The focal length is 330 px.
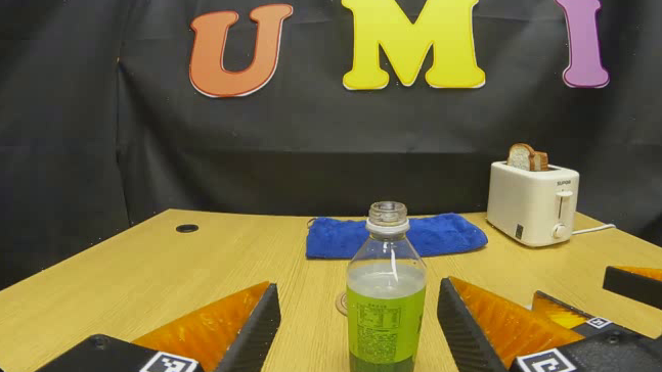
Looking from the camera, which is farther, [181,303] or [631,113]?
[631,113]

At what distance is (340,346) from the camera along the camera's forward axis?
11.91 inches

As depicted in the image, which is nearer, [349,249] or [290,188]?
[349,249]

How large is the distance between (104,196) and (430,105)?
92.1cm

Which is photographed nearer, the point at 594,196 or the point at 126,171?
the point at 594,196

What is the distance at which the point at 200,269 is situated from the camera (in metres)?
0.48

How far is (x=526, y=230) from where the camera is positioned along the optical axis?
50.3cm

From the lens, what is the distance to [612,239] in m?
0.45

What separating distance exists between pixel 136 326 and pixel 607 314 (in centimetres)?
55.9

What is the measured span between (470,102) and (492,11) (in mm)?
282

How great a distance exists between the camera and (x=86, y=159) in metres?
0.73

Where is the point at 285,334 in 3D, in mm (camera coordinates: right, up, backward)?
(-52, -187, -325)

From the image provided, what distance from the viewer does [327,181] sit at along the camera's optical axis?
753mm

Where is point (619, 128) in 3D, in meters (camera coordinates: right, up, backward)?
(0.756, 0.150, -0.598)

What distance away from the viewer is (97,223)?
76.6 cm

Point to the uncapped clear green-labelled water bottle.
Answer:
(386, 299)

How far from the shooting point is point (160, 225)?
2.212 ft

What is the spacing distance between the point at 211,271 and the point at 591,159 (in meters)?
0.90
